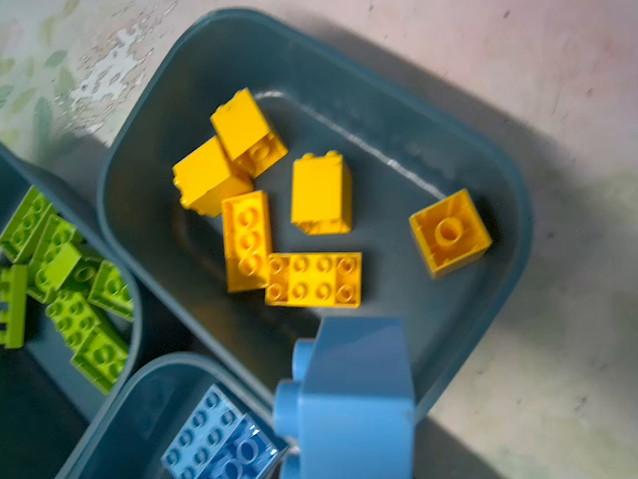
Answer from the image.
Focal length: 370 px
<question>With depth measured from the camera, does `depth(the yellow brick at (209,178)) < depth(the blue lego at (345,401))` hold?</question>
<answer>No</answer>
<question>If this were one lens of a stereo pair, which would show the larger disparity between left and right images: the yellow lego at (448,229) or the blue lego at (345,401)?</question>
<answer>The blue lego</answer>
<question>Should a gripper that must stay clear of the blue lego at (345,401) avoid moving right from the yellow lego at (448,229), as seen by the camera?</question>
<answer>No</answer>
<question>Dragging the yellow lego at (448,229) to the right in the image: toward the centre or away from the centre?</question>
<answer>Away from the centre</answer>
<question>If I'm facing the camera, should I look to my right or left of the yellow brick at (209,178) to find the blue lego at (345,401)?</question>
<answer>Left</answer>
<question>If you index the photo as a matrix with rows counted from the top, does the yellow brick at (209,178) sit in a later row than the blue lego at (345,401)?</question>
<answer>No</answer>
